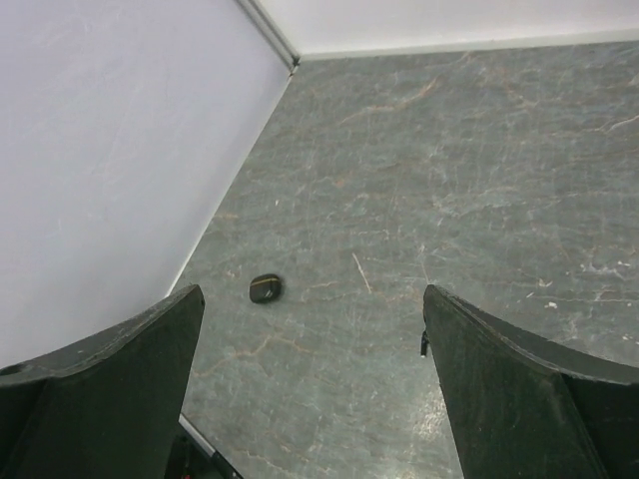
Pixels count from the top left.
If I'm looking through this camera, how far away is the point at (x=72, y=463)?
7.1 cm
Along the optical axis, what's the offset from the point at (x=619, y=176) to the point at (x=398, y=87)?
23.5 cm
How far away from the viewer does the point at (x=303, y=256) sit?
61.0 cm
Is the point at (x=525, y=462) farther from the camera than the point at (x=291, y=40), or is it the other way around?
the point at (x=291, y=40)
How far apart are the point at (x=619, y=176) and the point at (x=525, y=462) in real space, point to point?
45.8 cm
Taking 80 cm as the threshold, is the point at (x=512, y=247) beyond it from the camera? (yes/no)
no
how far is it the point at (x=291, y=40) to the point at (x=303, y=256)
52.6 cm
